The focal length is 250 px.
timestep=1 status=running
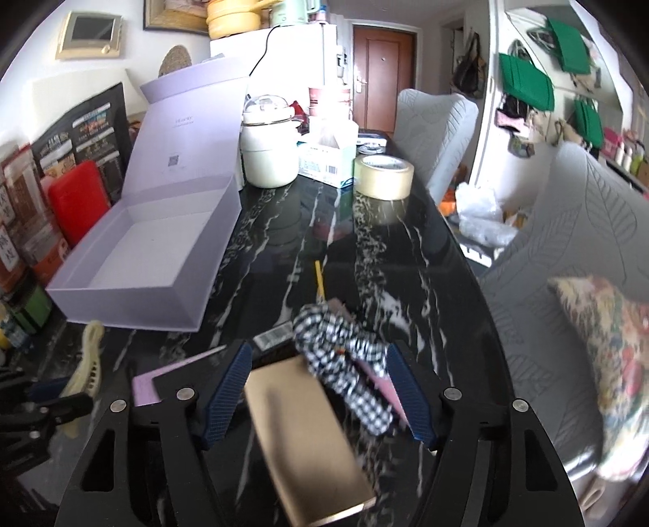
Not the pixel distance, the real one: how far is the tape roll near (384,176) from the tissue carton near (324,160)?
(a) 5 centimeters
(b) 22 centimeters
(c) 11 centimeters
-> c
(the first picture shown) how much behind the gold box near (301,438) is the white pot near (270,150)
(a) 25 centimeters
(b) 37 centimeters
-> a
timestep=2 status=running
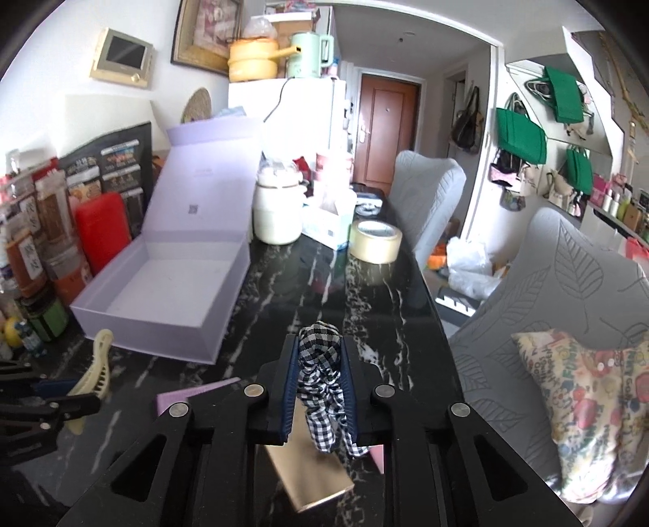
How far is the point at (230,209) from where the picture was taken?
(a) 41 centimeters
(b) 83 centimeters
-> a
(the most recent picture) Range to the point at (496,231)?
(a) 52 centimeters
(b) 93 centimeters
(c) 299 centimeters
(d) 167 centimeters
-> d
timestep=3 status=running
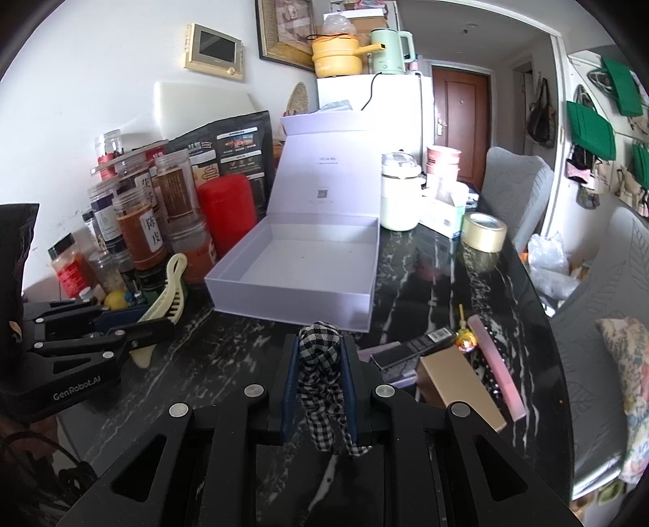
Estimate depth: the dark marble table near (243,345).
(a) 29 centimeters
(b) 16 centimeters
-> a
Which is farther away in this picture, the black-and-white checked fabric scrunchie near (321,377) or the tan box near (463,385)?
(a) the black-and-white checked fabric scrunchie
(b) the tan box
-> b
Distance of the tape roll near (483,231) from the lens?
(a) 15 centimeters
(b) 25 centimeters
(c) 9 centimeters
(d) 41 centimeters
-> d
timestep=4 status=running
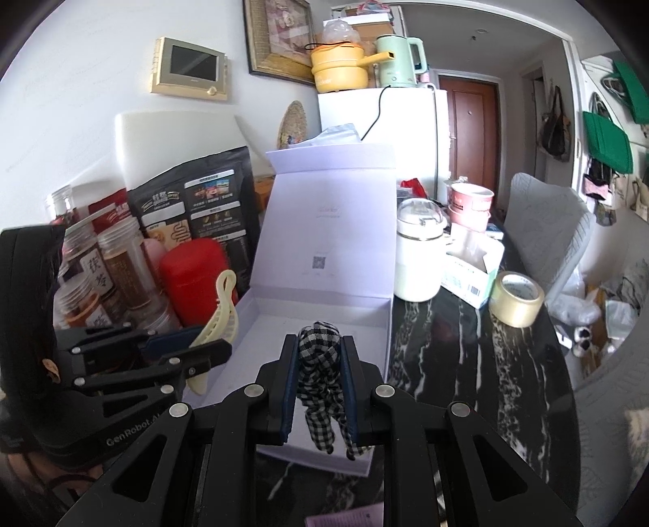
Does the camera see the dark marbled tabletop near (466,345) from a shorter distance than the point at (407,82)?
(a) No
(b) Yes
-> b
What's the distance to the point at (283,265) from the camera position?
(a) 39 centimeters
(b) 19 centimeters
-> a
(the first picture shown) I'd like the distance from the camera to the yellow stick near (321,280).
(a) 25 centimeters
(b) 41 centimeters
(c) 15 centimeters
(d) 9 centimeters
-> a
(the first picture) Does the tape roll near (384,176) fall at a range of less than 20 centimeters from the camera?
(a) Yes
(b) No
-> b
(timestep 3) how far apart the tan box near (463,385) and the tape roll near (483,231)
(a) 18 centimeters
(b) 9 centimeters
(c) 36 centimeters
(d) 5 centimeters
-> c
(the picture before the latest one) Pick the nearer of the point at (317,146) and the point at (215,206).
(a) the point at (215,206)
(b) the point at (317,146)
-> a
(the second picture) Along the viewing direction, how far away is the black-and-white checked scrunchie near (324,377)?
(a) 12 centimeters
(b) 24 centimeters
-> a
